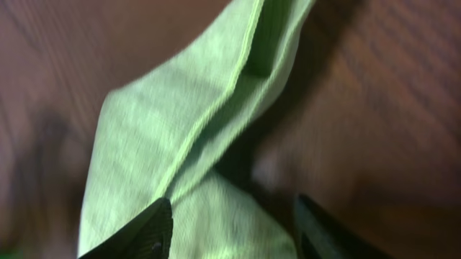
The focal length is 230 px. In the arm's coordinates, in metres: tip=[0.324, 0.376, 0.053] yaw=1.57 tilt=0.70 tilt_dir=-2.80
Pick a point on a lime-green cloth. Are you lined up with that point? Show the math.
Lime-green cloth: pixel (175, 117)
Spot straight below the gripper: (249, 204)
Offset right in the picture ≈ -0.038 m
Offset up in the picture ≈ 0.049 m
Picture right, in the arm's axes = (cos(yaw), sin(yaw)) = (cos(1.57), sin(1.57)) = (0.001, 1.000)
Picture up, in the arm's axes = (-sin(yaw), cos(yaw)) = (-1.000, 0.001)
Move = offset right × picture right + offset up × picture up = -0.038 × (0.001, 1.000) + 0.049 × (-1.000, 0.001) = (-0.049, -0.038) m
Target = tip + move = (0.324, 0.376) + (-0.049, -0.038) = (0.275, 0.338) m
Distance to move = √((-0.049)² + (-0.038)²) = 0.062 m
Lined up (within 0.02 m)? 0.062 ≥ 0.02, so no
